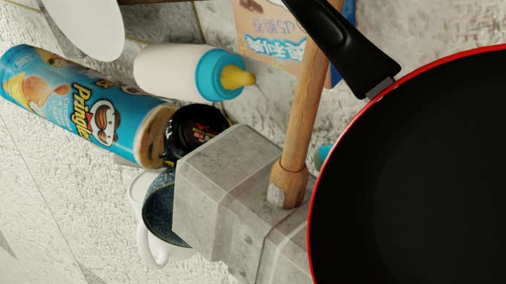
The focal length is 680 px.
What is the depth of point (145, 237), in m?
0.745
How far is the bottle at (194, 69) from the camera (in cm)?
59.2
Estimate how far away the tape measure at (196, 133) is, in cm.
64.4
